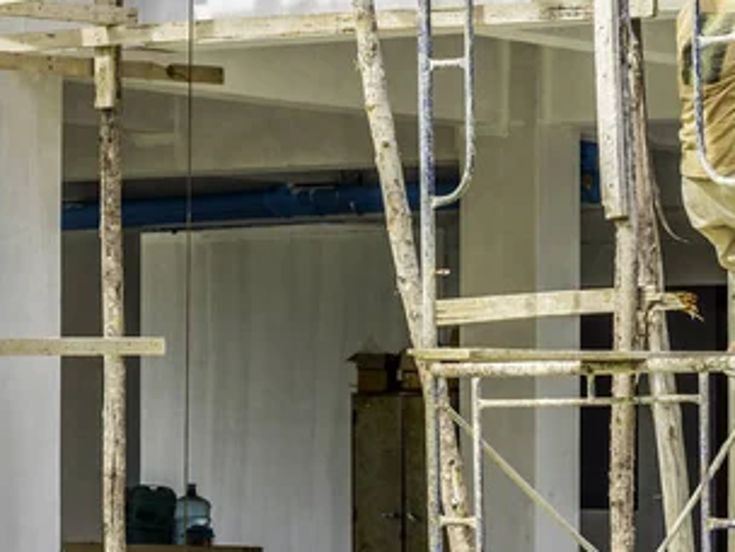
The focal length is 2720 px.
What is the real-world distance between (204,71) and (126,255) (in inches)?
425

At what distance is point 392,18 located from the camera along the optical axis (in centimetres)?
1048

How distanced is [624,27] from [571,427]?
5.34m

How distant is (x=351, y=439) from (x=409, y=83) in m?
7.31

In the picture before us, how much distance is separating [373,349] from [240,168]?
460cm

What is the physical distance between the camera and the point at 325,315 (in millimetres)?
21781

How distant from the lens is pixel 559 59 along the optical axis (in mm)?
14533

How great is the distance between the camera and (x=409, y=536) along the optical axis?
19948 millimetres

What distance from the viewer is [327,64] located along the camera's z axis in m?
13.6

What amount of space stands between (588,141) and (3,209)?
547 centimetres

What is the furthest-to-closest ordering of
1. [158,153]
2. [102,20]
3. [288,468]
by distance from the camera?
[288,468]
[158,153]
[102,20]

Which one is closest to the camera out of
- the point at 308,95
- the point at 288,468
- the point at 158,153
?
the point at 308,95

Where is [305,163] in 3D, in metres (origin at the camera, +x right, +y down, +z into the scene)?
(-0.37, -0.67, 16.28)

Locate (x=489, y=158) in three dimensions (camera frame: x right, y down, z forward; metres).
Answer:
(0.66, -0.64, 14.82)

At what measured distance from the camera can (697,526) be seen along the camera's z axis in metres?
18.6

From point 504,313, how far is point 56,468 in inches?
141

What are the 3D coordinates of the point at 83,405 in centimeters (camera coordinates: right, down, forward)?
(-237, 108, 2291)

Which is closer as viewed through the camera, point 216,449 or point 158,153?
point 158,153

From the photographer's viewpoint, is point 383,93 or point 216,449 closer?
point 383,93

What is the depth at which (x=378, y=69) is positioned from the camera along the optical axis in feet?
28.6

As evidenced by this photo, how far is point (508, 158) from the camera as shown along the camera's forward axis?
14656 millimetres

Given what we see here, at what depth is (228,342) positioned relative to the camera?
72.4 feet

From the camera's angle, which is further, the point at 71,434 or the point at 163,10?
the point at 71,434
